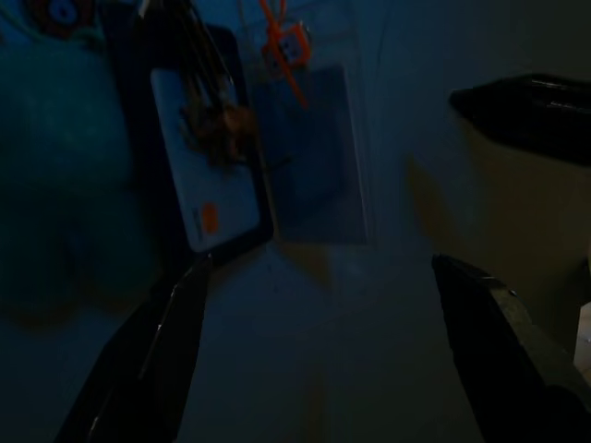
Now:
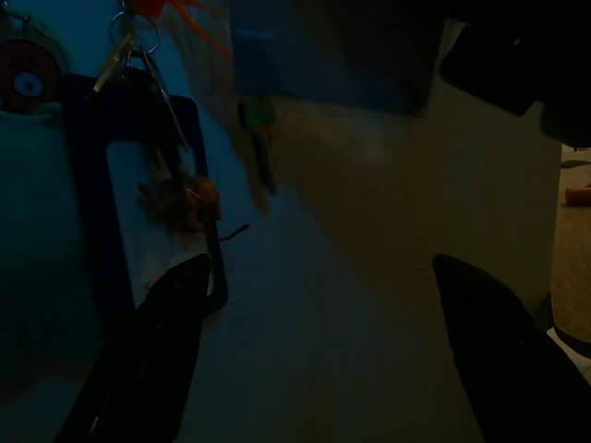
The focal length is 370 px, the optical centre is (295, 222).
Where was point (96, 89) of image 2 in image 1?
[141, 15]
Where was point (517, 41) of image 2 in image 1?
out of view
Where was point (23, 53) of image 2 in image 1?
out of view
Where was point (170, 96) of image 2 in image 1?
[209, 25]
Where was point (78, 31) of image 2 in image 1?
out of view
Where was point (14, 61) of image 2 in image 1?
out of view
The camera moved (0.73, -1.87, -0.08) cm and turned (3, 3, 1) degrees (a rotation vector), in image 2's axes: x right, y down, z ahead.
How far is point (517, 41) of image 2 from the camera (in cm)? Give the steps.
In image 1: out of view, so can't triangulate
Depth ≈ 10.9 cm
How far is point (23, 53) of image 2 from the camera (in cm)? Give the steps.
In image 1: out of view, so can't triangulate
Depth ≈ 11.8 cm
